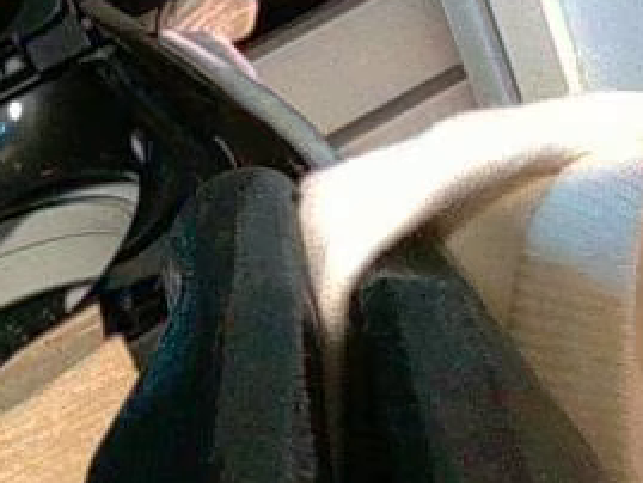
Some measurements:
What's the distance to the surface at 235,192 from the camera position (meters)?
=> Roughly 0.087 meters from the viewpoint.
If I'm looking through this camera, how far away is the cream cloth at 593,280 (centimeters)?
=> It's 8.4 centimeters away.
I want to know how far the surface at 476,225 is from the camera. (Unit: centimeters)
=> That's 9.2 centimeters.
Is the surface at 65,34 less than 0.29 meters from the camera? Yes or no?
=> No.
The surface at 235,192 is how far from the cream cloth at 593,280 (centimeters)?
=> About 3.2 centimeters, straight-line.
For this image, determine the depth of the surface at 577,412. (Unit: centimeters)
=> 8.1 centimeters, roughly.
